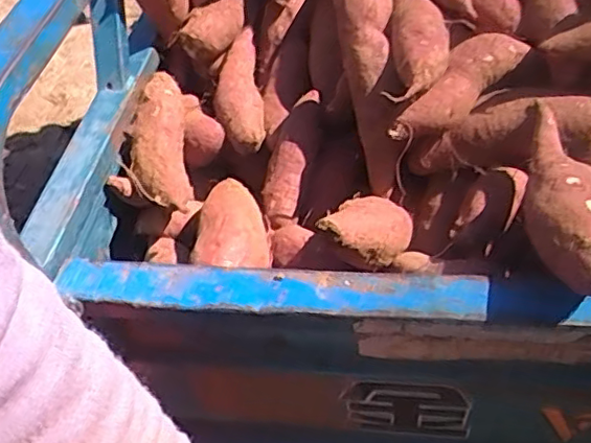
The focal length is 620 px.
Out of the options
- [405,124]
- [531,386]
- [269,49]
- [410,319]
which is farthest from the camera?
[269,49]

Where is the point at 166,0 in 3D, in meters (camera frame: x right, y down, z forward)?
(-0.132, -0.227, 0.640)

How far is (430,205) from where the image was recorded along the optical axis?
606 millimetres

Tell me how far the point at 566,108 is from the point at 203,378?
1.314ft

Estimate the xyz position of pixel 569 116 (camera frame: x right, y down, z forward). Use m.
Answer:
(0.238, -0.091, 0.542)

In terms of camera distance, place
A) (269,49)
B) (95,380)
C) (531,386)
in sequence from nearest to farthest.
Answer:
(95,380) < (531,386) < (269,49)

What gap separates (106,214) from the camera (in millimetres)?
608

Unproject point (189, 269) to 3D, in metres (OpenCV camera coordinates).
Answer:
(-0.080, 0.036, 0.473)

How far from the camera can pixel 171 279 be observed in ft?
1.54

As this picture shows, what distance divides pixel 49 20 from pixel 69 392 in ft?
1.11

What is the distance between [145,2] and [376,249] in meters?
0.36

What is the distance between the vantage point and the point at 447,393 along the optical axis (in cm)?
50.1

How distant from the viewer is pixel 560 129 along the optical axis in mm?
549

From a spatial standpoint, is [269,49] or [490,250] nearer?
[490,250]

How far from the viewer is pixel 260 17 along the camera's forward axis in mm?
679

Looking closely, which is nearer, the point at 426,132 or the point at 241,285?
the point at 241,285

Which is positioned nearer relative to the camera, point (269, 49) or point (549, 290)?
point (549, 290)

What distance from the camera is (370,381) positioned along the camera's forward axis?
505 mm

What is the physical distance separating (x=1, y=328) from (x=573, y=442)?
0.49 m

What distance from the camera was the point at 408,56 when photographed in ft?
1.73

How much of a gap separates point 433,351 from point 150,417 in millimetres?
247

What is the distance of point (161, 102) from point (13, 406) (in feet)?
1.38

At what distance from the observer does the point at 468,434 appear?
21.18 inches
